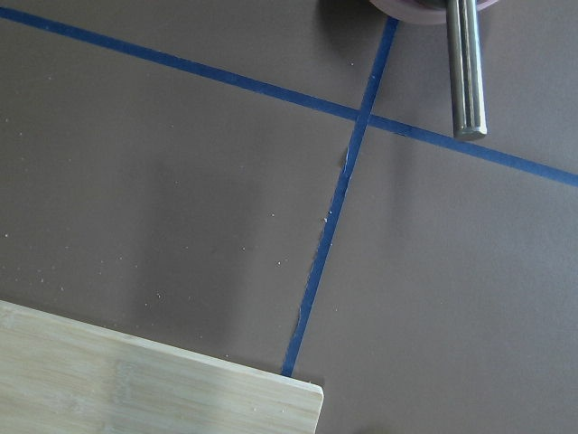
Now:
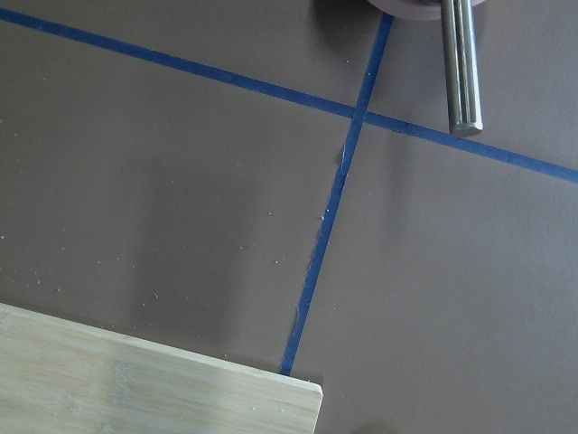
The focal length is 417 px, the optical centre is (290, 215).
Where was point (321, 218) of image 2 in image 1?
[324, 220]
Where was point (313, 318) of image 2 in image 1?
[315, 320]
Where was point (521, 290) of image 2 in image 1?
[523, 294]
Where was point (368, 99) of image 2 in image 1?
[372, 102]
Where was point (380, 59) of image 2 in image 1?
[385, 62]
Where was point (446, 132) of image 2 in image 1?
[450, 136]
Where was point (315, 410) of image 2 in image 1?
[316, 412]
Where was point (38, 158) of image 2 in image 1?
[43, 157]
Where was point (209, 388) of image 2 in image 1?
[210, 388]
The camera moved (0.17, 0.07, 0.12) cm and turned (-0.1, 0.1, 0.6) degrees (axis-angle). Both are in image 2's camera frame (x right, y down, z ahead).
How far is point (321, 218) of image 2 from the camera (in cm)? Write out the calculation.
Same point in image 1: (324, 220)
Lens distortion: small
With the camera's turn undone = (324, 220) rotated by (0.1, -0.1, -0.6) degrees = (323, 219)
Parallax in x = 323 − 321 = 2 px, too small to triangulate
Depth by eye ≈ 37.0 cm
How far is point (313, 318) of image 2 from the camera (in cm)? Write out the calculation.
Same point in image 1: (315, 320)
Lens distortion: small
With the camera's turn undone = (315, 320) rotated by (0.1, -0.1, -0.6) degrees = (315, 319)
Parallax in x = 315 − 313 = 2 px, too small to triangulate
Depth by eye ≈ 37.2 cm
